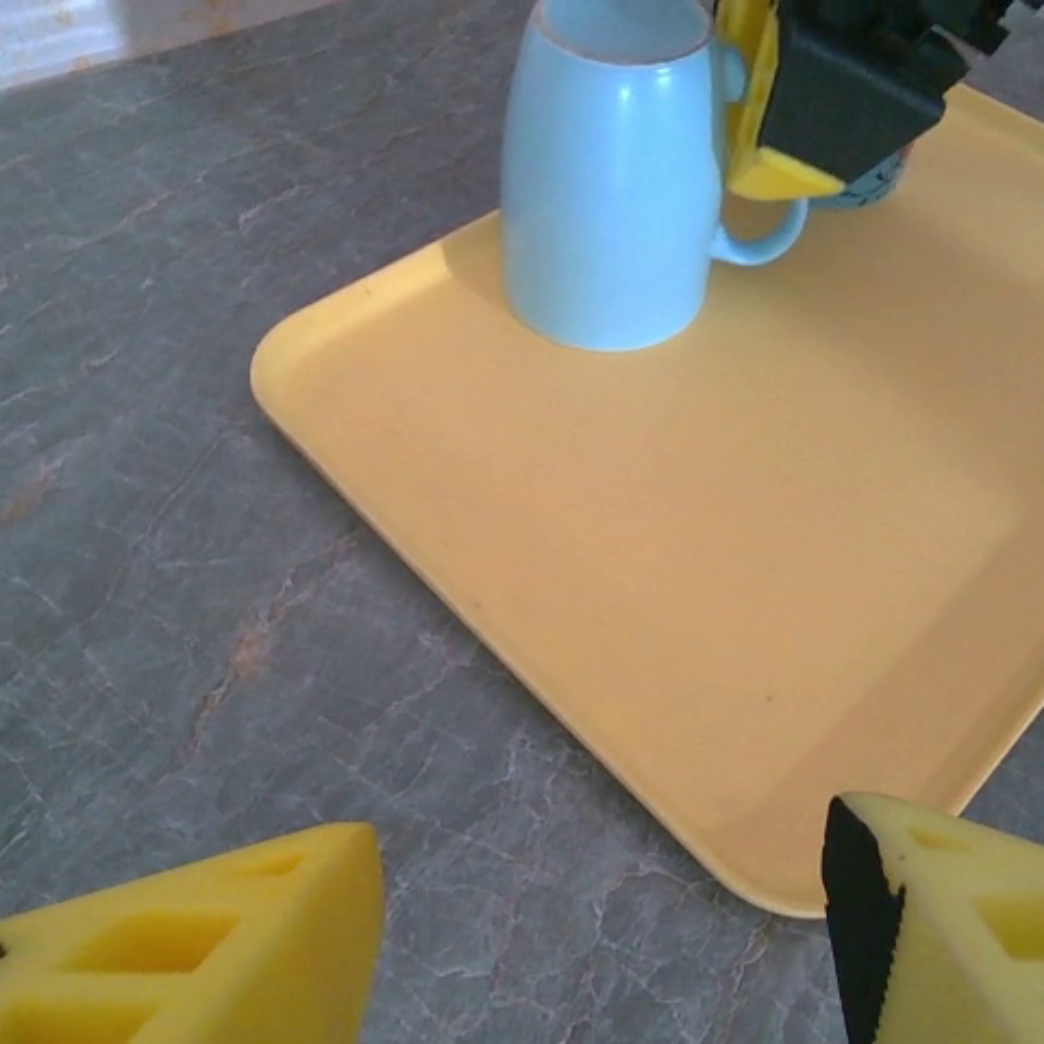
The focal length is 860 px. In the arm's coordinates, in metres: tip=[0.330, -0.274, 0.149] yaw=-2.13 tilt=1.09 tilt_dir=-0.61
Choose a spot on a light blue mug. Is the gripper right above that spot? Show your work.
Light blue mug: at (623, 92)
Going straight down, the gripper lands at: (557, 1007)
Offset right in the image ≈ 0.012 m
Offset up in the image ≈ 0.234 m
Image right, in the arm's axes = (cos(yaw), sin(yaw)) = (cos(-2.13), sin(-2.13)) = (-0.531, -0.848)
Image up, in the arm's axes = (-sin(yaw), cos(yaw)) = (0.848, -0.531)
Move = offset right × image right + offset up × image up = 0.012 × (-0.531, -0.848) + 0.234 × (0.848, -0.531) = (0.192, -0.134) m
Goal = tip + move = (0.330, -0.274) + (0.192, -0.134) = (0.522, -0.408) m
Distance to move = √(0.192² + (-0.134)²) = 0.234 m
Lined up (within 0.02 m)? 0.234 ≥ 0.02, so no
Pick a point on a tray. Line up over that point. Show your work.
Tray: at (801, 549)
Going straight down, the gripper lands at: (557, 1007)
Offset right in the image ≈ 0.077 m
Offset up in the image ≈ 0.132 m
Image right, in the arm's axes = (cos(yaw), sin(yaw)) = (cos(-2.13), sin(-2.13)) = (-0.531, -0.848)
Image up, in the arm's axes = (-sin(yaw), cos(yaw)) = (0.848, -0.531)
Move = offset right × image right + offset up × image up = 0.077 × (-0.531, -0.848) + 0.132 × (0.848, -0.531) = (0.071, -0.135) m
Goal = tip + move = (0.330, -0.274) + (0.071, -0.135) = (0.401, -0.409) m
Distance to move = √(0.071² + (-0.135)²) = 0.153 m
Lined up before moving (within 0.02 m)? 0.153 ≥ 0.02, so no
